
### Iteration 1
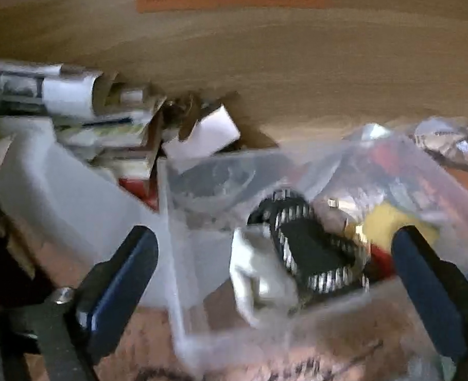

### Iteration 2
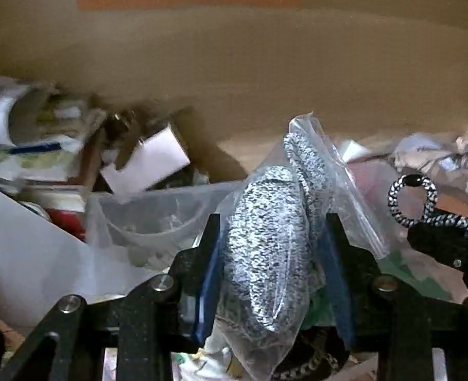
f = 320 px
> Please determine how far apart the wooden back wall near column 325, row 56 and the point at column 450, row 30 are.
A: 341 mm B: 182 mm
B
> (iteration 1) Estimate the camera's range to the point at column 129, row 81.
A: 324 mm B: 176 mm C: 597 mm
A
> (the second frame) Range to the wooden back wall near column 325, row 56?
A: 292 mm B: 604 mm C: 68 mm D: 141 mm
A
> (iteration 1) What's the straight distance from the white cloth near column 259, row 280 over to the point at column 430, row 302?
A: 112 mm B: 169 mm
A
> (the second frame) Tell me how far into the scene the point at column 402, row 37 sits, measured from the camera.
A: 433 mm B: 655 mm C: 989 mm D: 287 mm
D
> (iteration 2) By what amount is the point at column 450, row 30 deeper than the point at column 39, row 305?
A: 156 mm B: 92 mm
B
